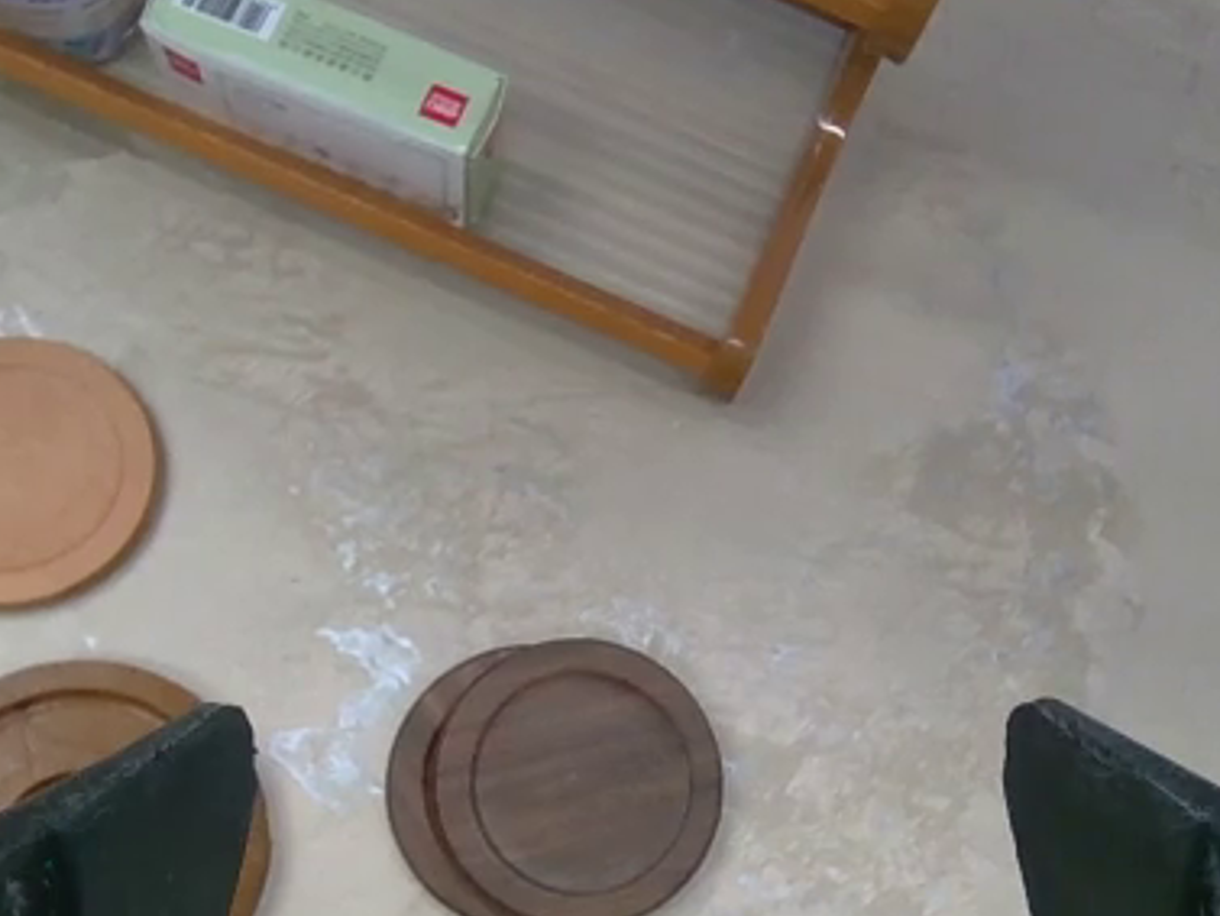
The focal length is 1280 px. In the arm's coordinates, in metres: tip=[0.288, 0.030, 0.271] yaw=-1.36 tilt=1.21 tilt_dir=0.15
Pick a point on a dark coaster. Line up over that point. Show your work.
Dark coaster: at (574, 784)
Where the gripper would land: (503, 895)
Gap right in the picture ≈ 0.020 m
Gap up in the picture ≈ 0.033 m
Picture right, in the arm's axes = (cos(yaw), sin(yaw)) = (cos(-1.36), sin(-1.36)) = (0.209, -0.978)
Picture up, in the arm's axes = (-sin(yaw), cos(yaw)) = (0.978, 0.209)
Move = gap right × picture right + gap up × picture up = 0.020 × (0.209, -0.978) + 0.033 × (0.978, 0.209) = (0.036, -0.013) m
Target = tip + move = (0.288, 0.030) + (0.036, -0.013) = (0.324, 0.017) m
Length of the move = √(0.036² + (-0.013)²) = 0.038 m
Lined up before the move (within 0.02 m)? 0.038 ≥ 0.02, so no
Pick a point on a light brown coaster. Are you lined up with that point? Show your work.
Light brown coaster: at (8, 474)
Where the gripper would land: (503, 895)
Gap right in the picture ≈ -0.160 m
Gap up in the picture ≈ 0.126 m
Picture right, in the arm's axes = (cos(yaw), sin(yaw)) = (cos(-1.36), sin(-1.36)) = (0.209, -0.978)
Picture up, in the arm's axes = (-sin(yaw), cos(yaw)) = (0.978, 0.209)
Move = gap right × picture right + gap up × picture up = -0.160 × (0.209, -0.978) + 0.126 × (0.978, 0.209) = (0.090, 0.183) m
Target = tip + move = (0.288, 0.030) + (0.090, 0.183) = (0.378, 0.213) m
Length of the move = √(0.090² + 0.183²) = 0.204 m
Lined up (within 0.02 m)? 0.204 ≥ 0.02, so no
